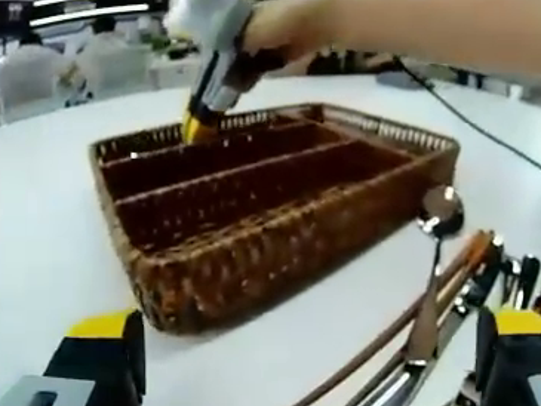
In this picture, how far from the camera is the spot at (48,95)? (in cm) 149.2 cm
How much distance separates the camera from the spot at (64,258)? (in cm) 20.6 cm
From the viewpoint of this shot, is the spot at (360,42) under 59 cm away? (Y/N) Y
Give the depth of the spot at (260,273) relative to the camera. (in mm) 172 mm
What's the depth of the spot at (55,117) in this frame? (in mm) 708 mm
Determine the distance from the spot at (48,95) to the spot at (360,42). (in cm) 198.4 cm
